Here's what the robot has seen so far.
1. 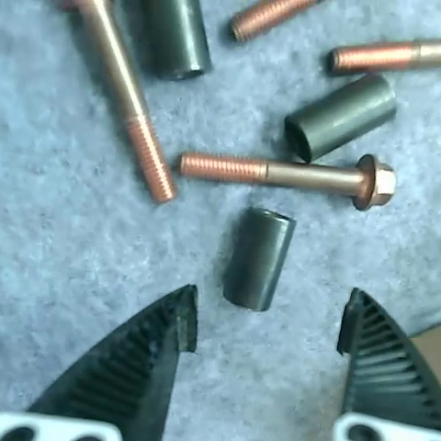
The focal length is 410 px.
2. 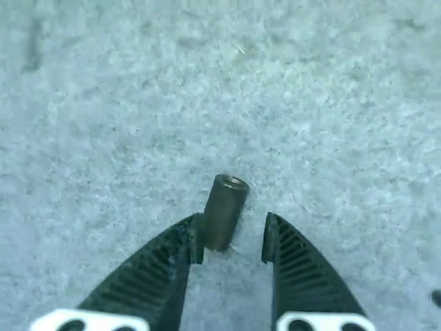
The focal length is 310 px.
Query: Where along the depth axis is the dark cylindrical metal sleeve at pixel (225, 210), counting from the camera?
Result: 0.148 metres
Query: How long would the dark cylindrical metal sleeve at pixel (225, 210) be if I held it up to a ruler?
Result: 0.037 metres
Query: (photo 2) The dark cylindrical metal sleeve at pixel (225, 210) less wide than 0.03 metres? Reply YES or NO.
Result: YES
